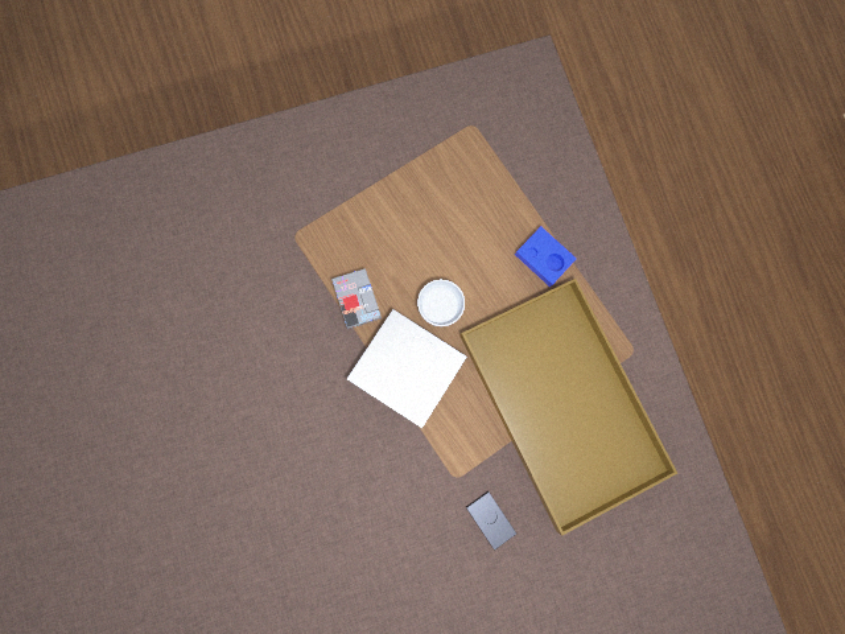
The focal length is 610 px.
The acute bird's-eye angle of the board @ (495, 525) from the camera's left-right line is 56°.
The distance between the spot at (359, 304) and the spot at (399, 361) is 88 millimetres.
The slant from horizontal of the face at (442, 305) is 0°.
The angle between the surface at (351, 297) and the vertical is 90°.
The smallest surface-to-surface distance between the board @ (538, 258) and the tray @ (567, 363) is 6 millimetres.
